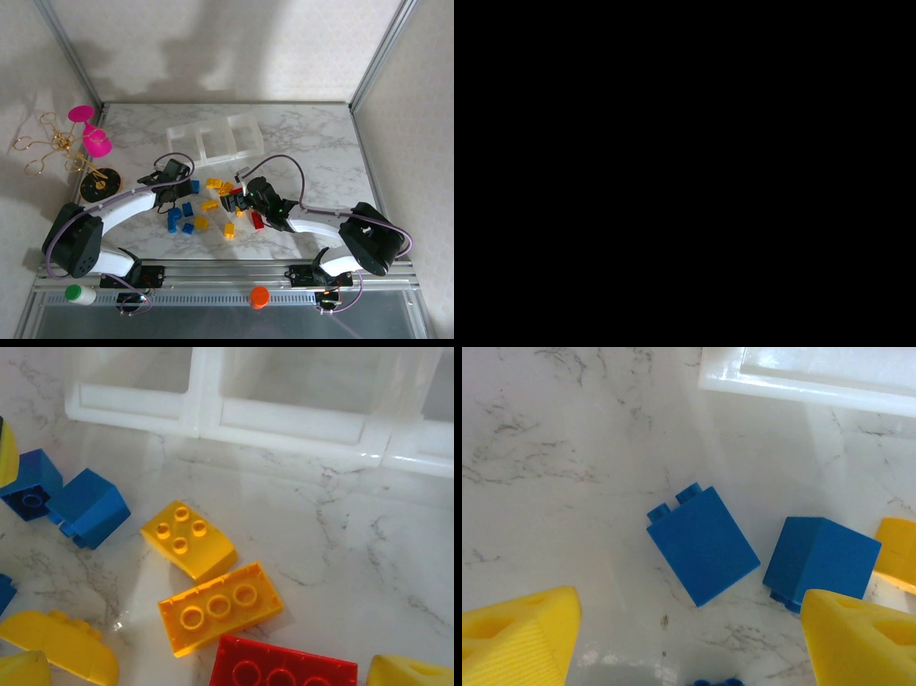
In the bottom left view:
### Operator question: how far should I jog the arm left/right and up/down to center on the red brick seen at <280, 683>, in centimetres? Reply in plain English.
Needs 3.3 centimetres to the right and 4.8 centimetres down to point at the red brick seen at <280, 683>.

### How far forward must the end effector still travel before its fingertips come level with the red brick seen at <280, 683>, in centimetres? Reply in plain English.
Estimated 3.9 centimetres.

